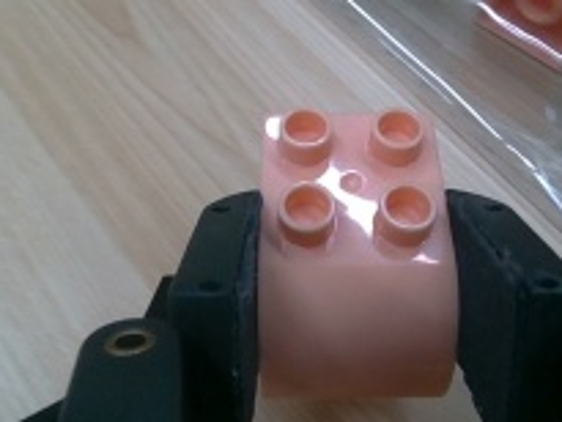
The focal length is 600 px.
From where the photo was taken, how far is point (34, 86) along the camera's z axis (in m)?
0.167

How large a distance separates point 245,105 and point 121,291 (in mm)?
60

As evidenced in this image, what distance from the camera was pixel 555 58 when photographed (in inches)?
6.65

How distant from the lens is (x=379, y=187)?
0.097 metres

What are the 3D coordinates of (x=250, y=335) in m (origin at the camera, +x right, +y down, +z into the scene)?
(-0.004, 0.017, 0.080)

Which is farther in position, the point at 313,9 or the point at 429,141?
the point at 313,9

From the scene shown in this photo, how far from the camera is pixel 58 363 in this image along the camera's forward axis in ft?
0.424

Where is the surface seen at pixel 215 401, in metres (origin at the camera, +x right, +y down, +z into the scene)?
(-0.008, 0.023, 0.073)

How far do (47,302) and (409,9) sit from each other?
0.436 feet

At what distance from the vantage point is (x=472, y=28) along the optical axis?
17.9 centimetres

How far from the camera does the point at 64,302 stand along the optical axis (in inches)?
5.35

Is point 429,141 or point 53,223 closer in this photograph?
point 429,141

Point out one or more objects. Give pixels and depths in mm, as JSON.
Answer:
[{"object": "pink four-stud brick", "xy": [355, 245], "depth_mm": 91}, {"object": "pouch wall", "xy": [489, 20], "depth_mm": 176}]

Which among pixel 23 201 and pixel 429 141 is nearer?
pixel 429 141

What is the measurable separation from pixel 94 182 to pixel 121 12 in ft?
0.201

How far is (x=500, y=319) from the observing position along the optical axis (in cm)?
7.4

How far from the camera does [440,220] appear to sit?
0.309 ft
